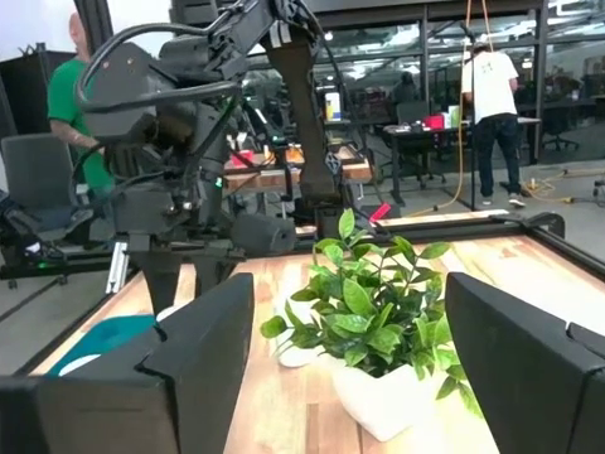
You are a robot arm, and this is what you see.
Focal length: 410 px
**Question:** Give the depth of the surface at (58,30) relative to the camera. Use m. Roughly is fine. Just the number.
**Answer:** 3.6

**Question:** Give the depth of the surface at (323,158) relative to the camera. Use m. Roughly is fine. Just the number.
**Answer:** 0.7

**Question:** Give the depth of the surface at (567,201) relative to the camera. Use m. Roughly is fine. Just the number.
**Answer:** 3.8

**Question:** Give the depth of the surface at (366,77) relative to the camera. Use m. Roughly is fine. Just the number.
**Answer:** 4.1

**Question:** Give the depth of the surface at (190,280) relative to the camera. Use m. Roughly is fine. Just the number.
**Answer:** 0.7

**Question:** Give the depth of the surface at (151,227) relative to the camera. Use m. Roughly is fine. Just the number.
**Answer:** 0.4

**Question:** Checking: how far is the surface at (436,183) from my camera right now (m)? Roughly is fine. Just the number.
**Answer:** 4.5

